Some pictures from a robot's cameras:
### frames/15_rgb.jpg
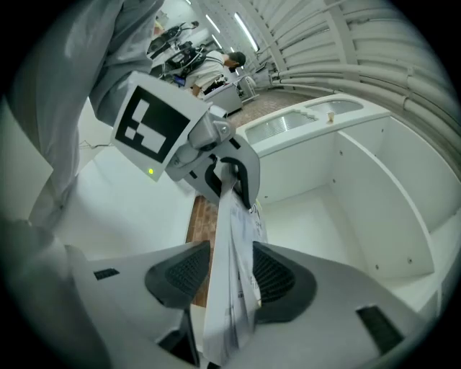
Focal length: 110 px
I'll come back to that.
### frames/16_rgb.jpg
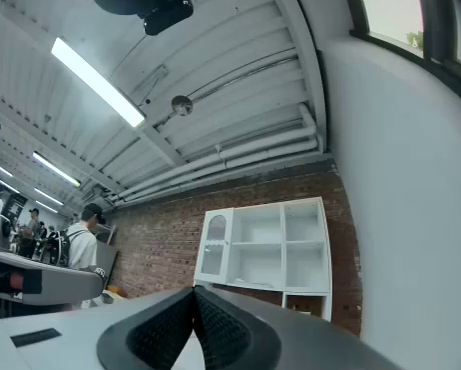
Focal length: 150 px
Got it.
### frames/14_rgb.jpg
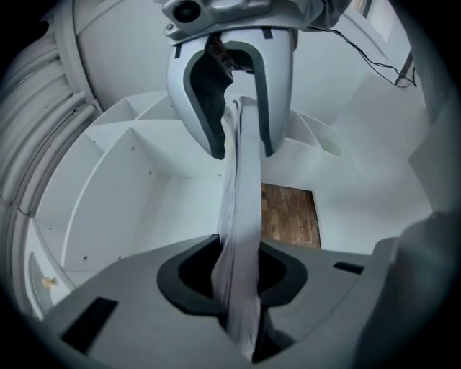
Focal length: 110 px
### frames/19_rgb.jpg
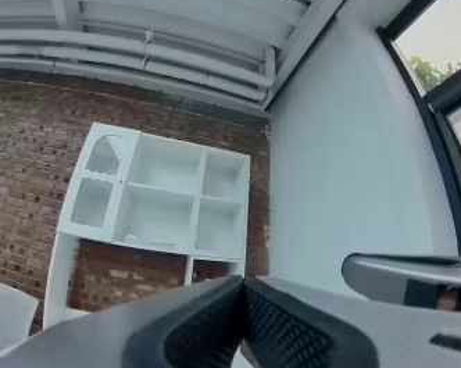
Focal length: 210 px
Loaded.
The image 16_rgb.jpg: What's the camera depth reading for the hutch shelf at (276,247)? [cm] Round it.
112 cm
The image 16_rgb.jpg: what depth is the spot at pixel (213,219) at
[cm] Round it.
138 cm
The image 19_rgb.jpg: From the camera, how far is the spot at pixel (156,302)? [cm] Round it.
8 cm
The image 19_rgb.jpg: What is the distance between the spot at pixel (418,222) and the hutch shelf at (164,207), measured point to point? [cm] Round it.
134 cm
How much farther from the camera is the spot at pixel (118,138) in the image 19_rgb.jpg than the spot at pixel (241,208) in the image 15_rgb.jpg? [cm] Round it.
99 cm
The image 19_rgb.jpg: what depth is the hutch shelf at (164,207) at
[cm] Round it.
135 cm
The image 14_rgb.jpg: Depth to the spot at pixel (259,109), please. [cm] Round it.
7 cm
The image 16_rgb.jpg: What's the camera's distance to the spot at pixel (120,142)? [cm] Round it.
198 cm
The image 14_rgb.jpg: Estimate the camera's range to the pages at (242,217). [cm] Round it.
9 cm
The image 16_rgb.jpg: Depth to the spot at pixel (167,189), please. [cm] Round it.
228 cm
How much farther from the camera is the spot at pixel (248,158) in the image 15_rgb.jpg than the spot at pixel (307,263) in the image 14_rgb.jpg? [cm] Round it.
8 cm
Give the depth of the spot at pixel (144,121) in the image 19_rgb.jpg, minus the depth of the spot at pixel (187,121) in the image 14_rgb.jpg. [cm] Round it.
151 cm
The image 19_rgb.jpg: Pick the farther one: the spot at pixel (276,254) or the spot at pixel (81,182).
the spot at pixel (276,254)
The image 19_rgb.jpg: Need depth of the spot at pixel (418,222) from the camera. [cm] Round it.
56 cm
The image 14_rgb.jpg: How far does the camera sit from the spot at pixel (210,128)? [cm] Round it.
8 cm
